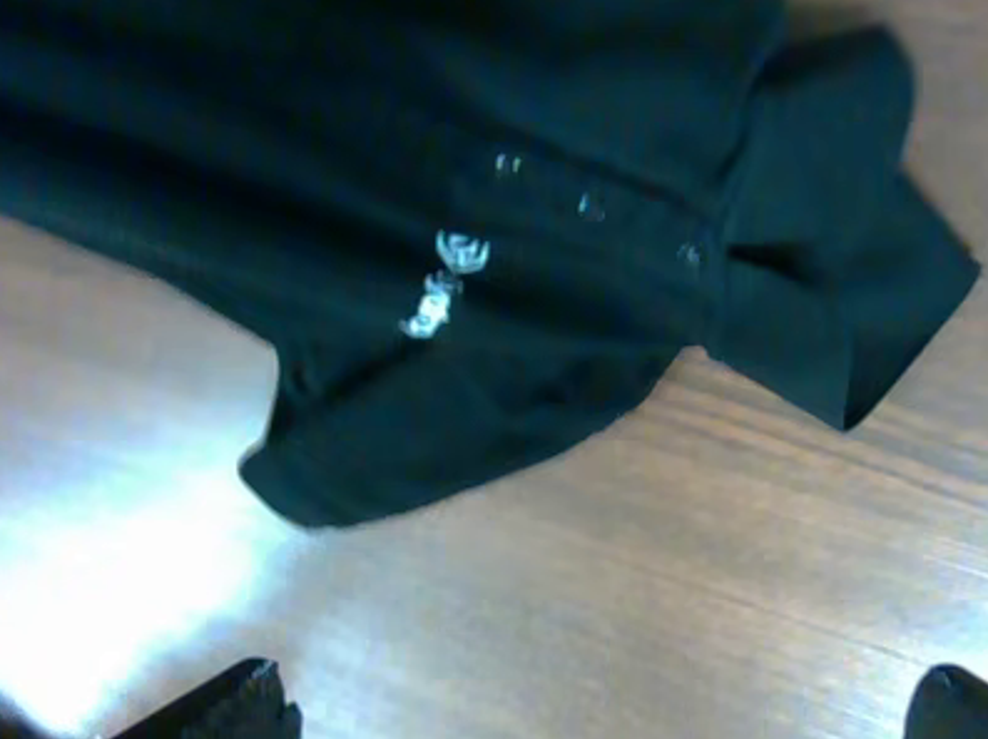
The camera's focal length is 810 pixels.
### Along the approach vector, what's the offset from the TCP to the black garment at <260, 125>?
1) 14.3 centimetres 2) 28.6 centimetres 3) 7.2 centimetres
2)

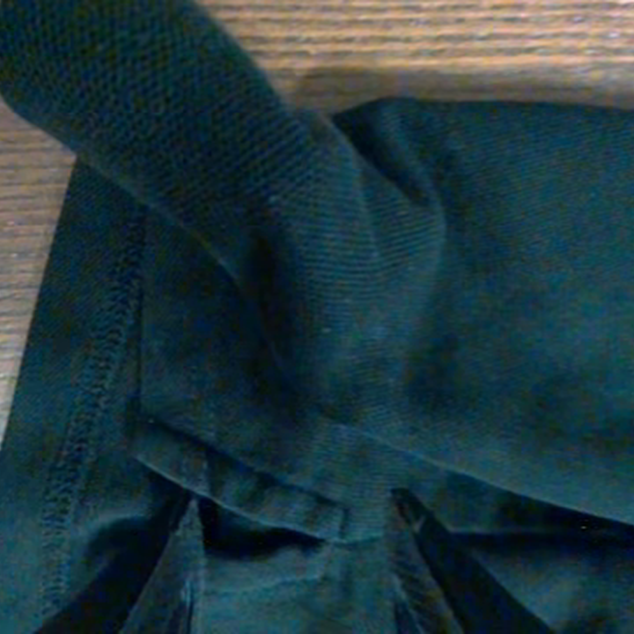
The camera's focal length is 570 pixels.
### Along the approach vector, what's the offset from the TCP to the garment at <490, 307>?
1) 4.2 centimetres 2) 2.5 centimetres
1)

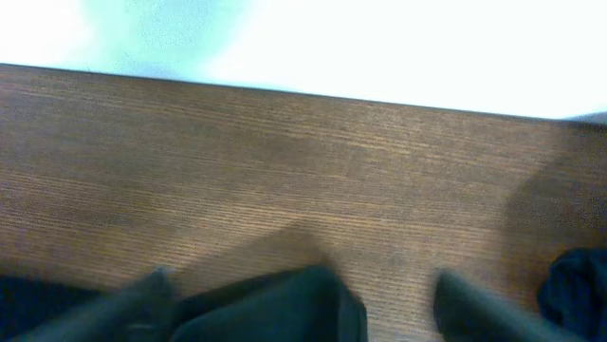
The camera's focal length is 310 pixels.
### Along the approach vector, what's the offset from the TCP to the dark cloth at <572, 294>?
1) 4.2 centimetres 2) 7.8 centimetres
1)

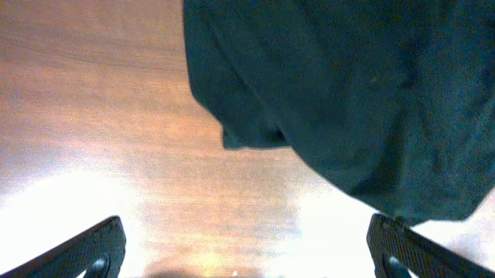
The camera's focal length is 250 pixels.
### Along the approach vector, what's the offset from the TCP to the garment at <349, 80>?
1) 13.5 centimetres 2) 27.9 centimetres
2)

